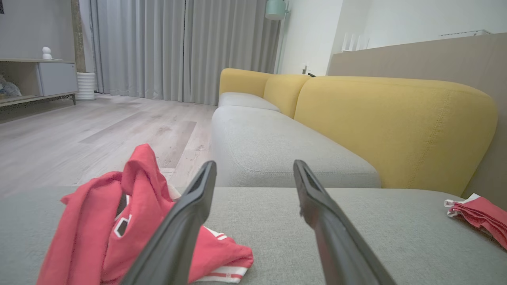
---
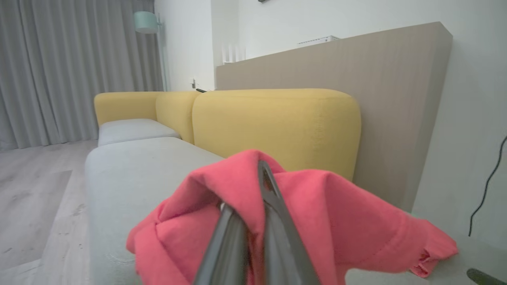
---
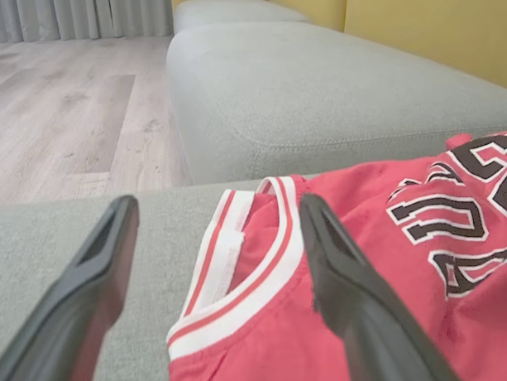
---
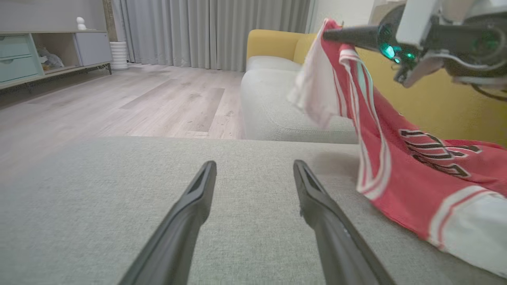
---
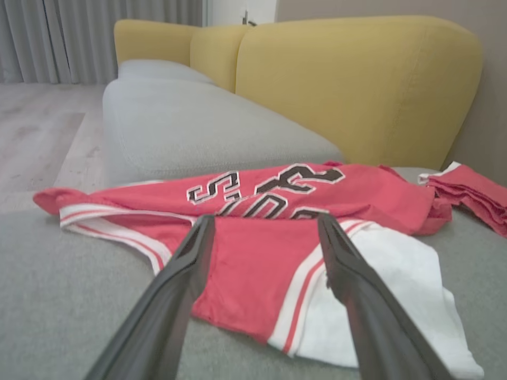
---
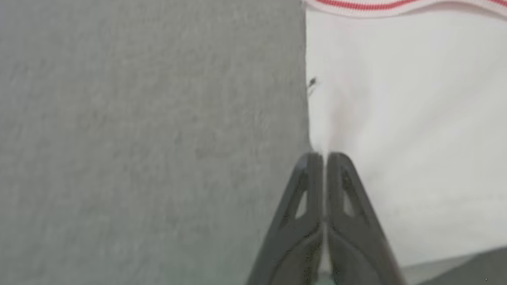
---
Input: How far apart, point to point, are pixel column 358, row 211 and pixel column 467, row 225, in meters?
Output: 0.04
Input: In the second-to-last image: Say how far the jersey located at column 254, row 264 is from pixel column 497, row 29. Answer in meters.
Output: 0.91
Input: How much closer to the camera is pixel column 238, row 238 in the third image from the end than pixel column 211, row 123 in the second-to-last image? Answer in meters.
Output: 0.48
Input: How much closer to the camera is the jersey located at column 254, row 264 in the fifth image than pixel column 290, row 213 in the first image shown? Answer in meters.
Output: 0.12
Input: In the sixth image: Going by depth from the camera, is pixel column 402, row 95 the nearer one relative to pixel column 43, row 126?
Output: Yes.
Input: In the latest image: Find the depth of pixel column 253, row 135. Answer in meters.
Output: 0.14
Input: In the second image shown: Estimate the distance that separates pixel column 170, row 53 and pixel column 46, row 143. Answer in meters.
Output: 2.00
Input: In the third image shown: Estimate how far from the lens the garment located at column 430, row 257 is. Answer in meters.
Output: 0.21
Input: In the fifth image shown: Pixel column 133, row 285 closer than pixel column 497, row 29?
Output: Yes.
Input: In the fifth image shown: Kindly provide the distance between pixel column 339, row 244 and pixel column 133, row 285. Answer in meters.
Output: 0.16
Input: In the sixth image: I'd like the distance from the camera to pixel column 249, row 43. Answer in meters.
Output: 0.17
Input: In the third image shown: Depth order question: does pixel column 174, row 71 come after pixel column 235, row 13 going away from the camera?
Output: No.
